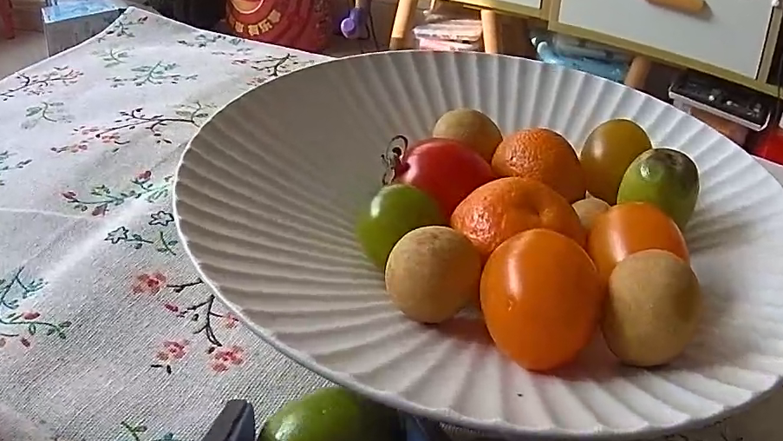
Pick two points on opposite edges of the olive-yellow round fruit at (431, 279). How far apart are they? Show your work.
Physical size: about 2.5 cm
Edge pixels: (424, 322), (440, 227)
Size in pixels = sqrt((440 - 424)^2 + (322 - 227)^2) = 96 px
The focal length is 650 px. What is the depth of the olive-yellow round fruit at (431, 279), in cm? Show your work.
Distance = focal length * physical size / size in pixels = 650 * 2.5 / 96 = 16.9 cm
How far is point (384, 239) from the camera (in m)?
0.192
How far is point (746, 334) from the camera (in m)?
0.147
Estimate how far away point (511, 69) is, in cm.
27.5
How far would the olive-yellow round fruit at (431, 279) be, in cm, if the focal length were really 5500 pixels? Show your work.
Distance = focal length * physical size / size in pixels = 5500 * 2.5 / 96 = 143.2 cm
